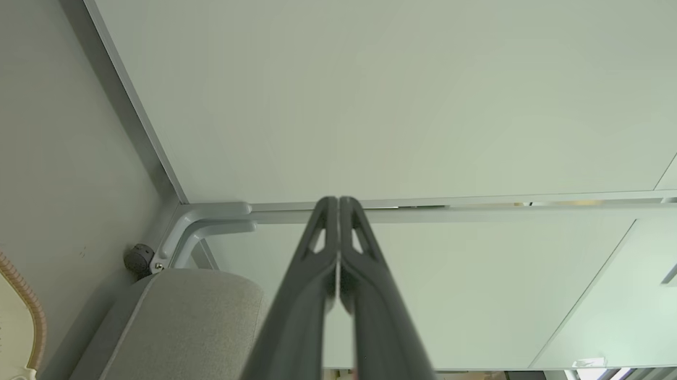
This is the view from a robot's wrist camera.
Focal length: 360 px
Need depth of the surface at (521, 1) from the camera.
23 inches.
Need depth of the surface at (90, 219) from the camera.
26 inches.
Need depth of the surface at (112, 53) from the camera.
25 inches.
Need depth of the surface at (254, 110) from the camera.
28 inches.
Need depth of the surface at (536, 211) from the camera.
34 inches.
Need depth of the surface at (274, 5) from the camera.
23 inches.
